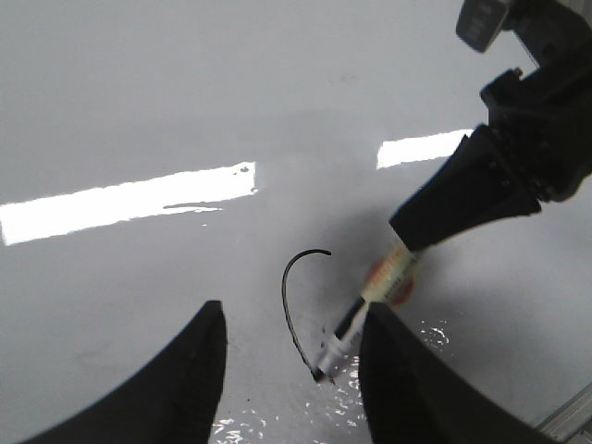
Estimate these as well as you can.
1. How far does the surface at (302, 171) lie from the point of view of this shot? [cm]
34.2 cm from the camera.
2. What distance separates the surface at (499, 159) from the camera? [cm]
23.1 cm, roughly.
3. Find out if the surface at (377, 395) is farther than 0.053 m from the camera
Yep
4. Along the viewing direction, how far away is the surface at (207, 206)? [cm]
Around 29.4 cm.
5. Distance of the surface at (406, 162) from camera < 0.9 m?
Yep
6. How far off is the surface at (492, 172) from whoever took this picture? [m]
The camera is 0.236 m from the surface at (492, 172).
